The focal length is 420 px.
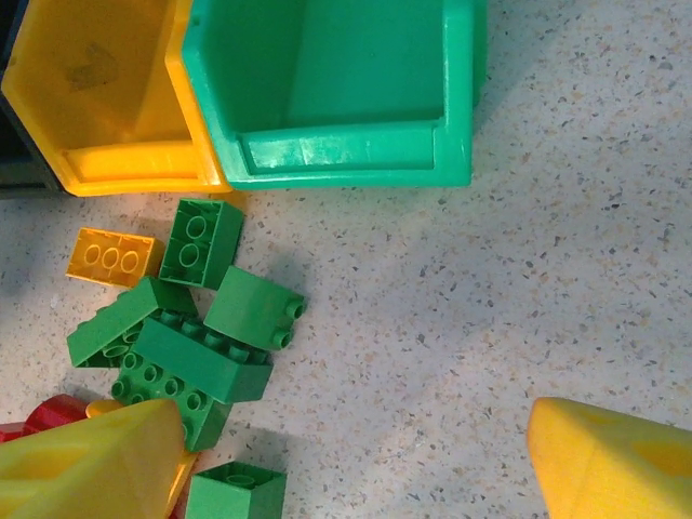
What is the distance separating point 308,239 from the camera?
0.231 metres

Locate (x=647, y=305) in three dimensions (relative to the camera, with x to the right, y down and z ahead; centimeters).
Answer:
(12.1, 1.7, 17.0)

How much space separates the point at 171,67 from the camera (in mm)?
186

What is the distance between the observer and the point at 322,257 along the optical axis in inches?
8.87

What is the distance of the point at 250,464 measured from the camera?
0.697 feet

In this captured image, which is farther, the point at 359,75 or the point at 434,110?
the point at 359,75

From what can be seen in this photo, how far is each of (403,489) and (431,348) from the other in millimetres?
63

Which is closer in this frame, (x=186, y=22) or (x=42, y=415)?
(x=186, y=22)

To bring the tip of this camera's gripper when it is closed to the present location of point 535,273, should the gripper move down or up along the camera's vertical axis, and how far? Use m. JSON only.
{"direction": "up", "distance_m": 0.031}

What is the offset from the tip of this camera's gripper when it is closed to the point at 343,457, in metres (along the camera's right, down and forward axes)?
(-0.003, 0.056, 0.104)

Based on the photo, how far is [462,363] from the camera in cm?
18.9

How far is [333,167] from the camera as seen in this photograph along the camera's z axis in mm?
194

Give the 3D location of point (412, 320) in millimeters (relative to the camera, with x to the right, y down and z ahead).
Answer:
(31, 27, 201)

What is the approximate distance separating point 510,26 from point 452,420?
199mm

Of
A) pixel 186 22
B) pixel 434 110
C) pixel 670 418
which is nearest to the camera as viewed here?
pixel 670 418

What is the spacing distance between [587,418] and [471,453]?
0.114 m

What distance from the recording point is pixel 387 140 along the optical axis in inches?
7.11

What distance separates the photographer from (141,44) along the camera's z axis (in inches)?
11.57

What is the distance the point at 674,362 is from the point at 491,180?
10.6cm

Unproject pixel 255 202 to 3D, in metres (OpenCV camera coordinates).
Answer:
(-0.054, -0.036, 0.249)

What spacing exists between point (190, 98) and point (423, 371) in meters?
0.164

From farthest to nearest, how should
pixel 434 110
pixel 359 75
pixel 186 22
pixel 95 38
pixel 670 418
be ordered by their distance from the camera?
1. pixel 95 38
2. pixel 359 75
3. pixel 434 110
4. pixel 186 22
5. pixel 670 418

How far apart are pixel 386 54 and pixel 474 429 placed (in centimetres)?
20.0

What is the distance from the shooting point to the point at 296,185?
207 mm

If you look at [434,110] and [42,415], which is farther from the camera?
[42,415]

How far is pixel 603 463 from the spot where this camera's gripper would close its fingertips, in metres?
0.047

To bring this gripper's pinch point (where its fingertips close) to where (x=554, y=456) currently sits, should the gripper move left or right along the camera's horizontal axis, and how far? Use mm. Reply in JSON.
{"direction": "right", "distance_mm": 39}
